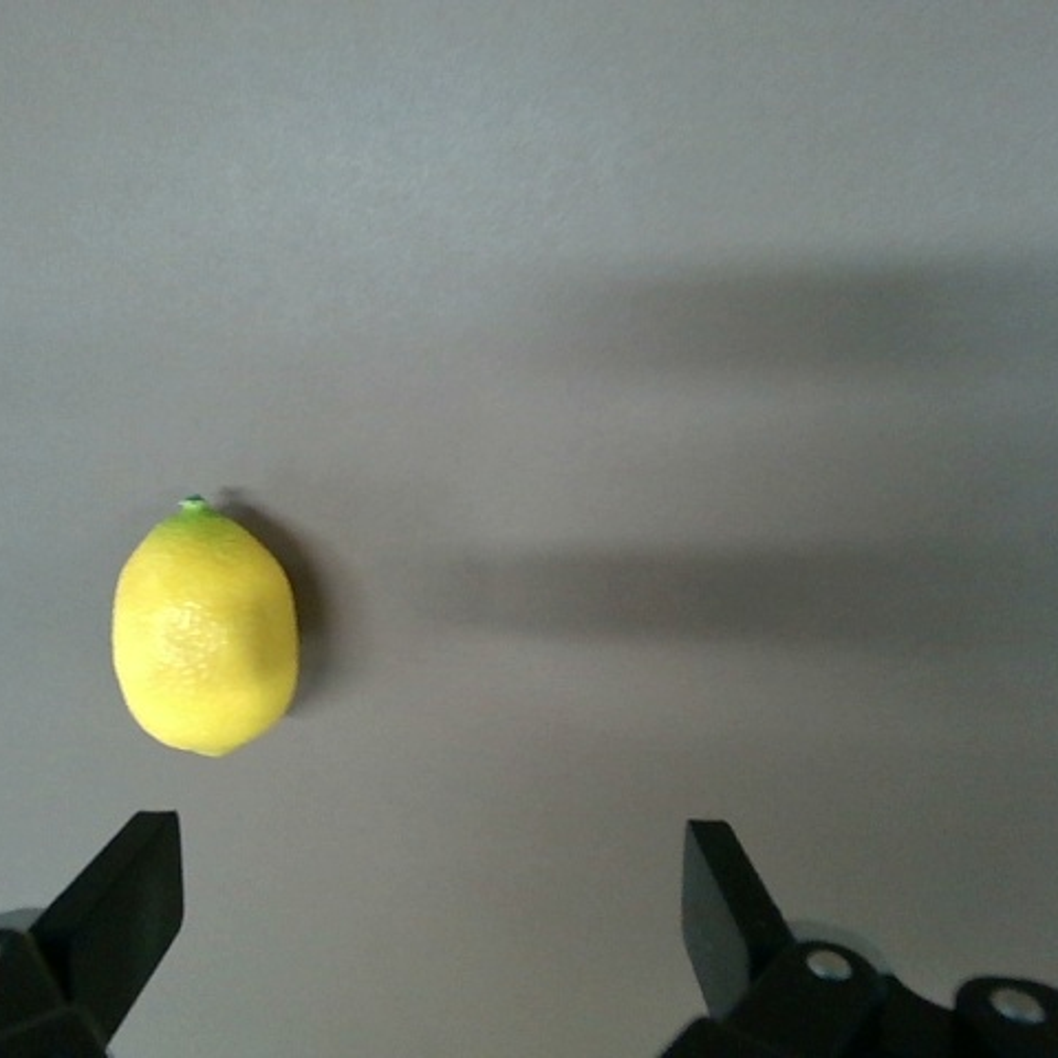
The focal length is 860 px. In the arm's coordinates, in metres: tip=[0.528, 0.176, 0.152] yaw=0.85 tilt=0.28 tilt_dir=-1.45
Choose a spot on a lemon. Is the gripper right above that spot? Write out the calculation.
Lemon: pixel (203, 600)
Spot straight below the gripper: (538, 585)
Offset right in the image ≈ -0.105 m
Offset up in the image ≈ 0.008 m
Image right, in the arm's axes = (cos(yaw), sin(yaw)) = (cos(0.85), sin(0.85)) = (0.660, 0.751)
Image up, in the arm's axes = (-sin(yaw), cos(yaw)) = (-0.751, 0.660)
Move = offset right × image right + offset up × image up = -0.105 × (0.660, 0.751) + 0.008 × (-0.751, 0.660) = (-0.075, -0.074) m
Goal = tip + move = (0.528, 0.176) + (-0.075, -0.074) = (0.453, 0.102) m
Length of the move = √((-0.075)² + (-0.074)²) = 0.105 m
Lined up (within 0.02 m)? 0.105 ≥ 0.02, so no
